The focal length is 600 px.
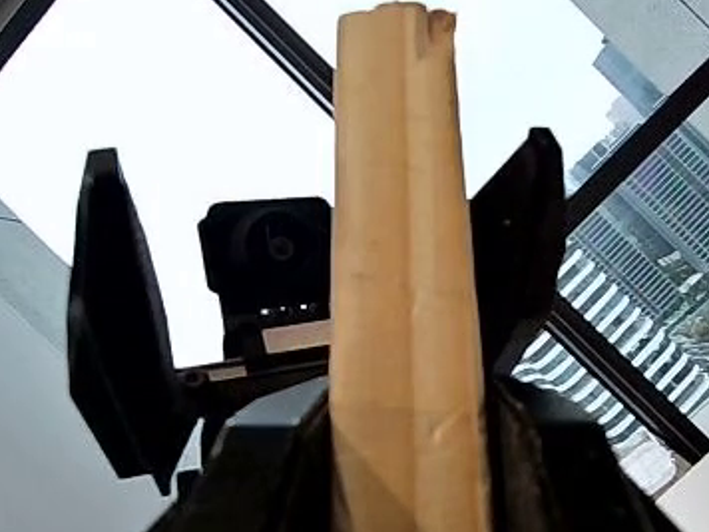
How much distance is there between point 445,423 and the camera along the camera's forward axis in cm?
8.0

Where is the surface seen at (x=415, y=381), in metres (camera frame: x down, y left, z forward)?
(0.016, -0.009, 0.084)

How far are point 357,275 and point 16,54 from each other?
202.4 cm

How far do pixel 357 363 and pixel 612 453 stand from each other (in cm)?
3.7

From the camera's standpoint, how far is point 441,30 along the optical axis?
4.87 inches

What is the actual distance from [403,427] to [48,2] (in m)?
1.97

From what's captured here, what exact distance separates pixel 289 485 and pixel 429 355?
2.9 centimetres

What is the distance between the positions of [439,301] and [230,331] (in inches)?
4.88

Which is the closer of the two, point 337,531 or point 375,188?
point 337,531

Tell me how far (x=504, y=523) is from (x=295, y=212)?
15.5 centimetres

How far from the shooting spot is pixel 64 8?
1.80 metres

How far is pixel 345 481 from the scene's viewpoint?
78 millimetres

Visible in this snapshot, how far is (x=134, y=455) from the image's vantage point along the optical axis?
13.9 cm

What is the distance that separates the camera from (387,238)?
3.93 inches

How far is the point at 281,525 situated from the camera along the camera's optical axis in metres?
0.06

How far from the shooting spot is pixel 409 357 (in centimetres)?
8.7

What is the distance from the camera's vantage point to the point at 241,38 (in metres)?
1.74

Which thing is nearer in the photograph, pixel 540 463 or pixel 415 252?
pixel 540 463

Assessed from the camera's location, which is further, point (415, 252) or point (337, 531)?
point (415, 252)

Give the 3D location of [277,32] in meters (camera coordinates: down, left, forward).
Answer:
(-0.588, 0.190, 1.692)

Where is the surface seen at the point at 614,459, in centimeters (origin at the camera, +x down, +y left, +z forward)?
(2.2, -3.0, 6.6)
